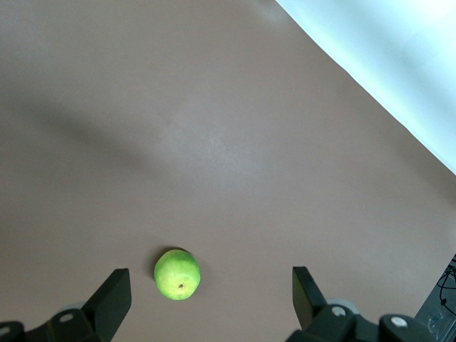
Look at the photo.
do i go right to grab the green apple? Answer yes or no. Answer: no
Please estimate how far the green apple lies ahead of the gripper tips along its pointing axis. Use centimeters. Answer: 26.6 cm
